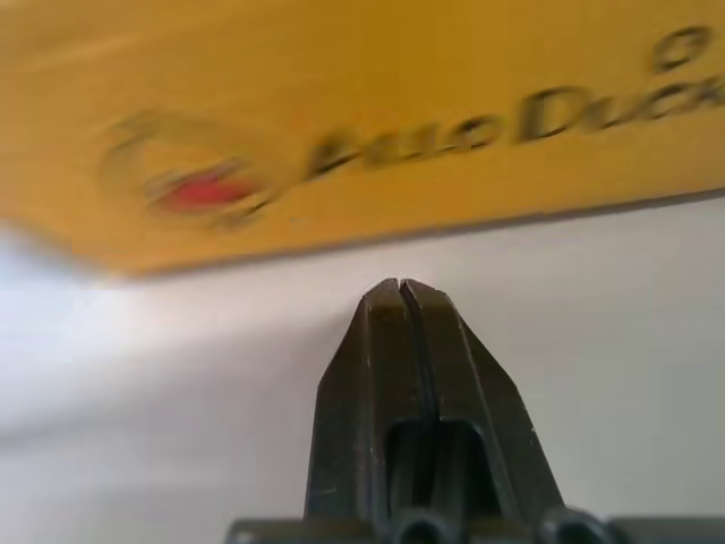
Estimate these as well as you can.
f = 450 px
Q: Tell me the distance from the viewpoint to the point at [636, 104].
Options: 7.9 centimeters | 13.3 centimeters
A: 7.9 centimeters
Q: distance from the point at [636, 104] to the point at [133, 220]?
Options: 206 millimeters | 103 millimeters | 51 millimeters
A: 103 millimeters
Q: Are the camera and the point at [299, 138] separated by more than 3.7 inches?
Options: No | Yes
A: No
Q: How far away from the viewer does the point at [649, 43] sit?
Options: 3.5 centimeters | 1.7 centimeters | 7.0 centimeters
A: 7.0 centimeters
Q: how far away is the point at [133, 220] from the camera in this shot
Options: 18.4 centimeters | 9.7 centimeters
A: 9.7 centimeters
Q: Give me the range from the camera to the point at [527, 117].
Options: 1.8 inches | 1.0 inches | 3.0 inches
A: 3.0 inches
